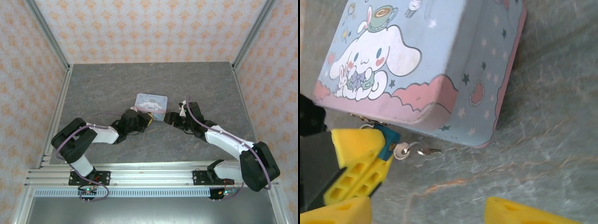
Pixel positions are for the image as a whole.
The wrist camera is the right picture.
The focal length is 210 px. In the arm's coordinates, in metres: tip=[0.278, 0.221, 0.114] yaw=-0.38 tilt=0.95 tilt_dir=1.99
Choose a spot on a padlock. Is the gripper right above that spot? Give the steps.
Padlock: at (388, 143)
Where the gripper would land: (517, 186)
Gap right in the picture ≈ -0.069 m
Gap up in the picture ≈ 0.033 m
Picture right, in the arm's axes = (cos(yaw), sin(yaw)) = (cos(-0.38), sin(-0.38)) = (0.929, -0.371)
Picture up, in the arm's axes = (-sin(yaw), cos(yaw)) = (0.371, 0.929)
Move = gap right × picture right + gap up × picture up = -0.069 × (0.929, -0.371) + 0.033 × (0.371, 0.929) = (-0.052, 0.056) m
Goal = tip + move = (0.278, 0.221) + (-0.052, 0.056) = (0.226, 0.277) m
Length of the move = √((-0.052)² + 0.056²) = 0.076 m
Lined up (within 0.02 m)? 0.076 ≥ 0.02, so no
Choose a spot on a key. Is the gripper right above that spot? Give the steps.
Key: at (406, 151)
Where the gripper would land: (517, 186)
Gap right in the picture ≈ -0.058 m
Gap up in the picture ≈ 0.026 m
Picture right, in the arm's axes = (cos(yaw), sin(yaw)) = (cos(-0.38), sin(-0.38)) = (0.929, -0.371)
Picture up, in the arm's axes = (-sin(yaw), cos(yaw)) = (0.371, 0.929)
Move = gap right × picture right + gap up × picture up = -0.058 × (0.929, -0.371) + 0.026 × (0.371, 0.929) = (-0.044, 0.046) m
Goal = tip + move = (0.278, 0.221) + (-0.044, 0.046) = (0.234, 0.267) m
Length of the move = √((-0.044)² + 0.046²) = 0.064 m
Lined up (within 0.02 m)? 0.064 ≥ 0.02, so no
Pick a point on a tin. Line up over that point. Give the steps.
Tin: at (431, 80)
Where the gripper would land: (517, 186)
Gap right in the picture ≈ -0.003 m
Gap up in the picture ≈ 0.060 m
Picture right, in the arm's axes = (cos(yaw), sin(yaw)) = (cos(-0.38), sin(-0.38)) = (0.929, -0.371)
Picture up, in the arm's axes = (-sin(yaw), cos(yaw)) = (0.371, 0.929)
Move = gap right × picture right + gap up × picture up = -0.003 × (0.929, -0.371) + 0.060 × (0.371, 0.929) = (0.019, 0.057) m
Goal = tip + move = (0.278, 0.221) + (0.019, 0.057) = (0.297, 0.278) m
Length of the move = √(0.019² + 0.057²) = 0.060 m
Already lined up (within 0.02 m)? 0.060 ≥ 0.02, so no
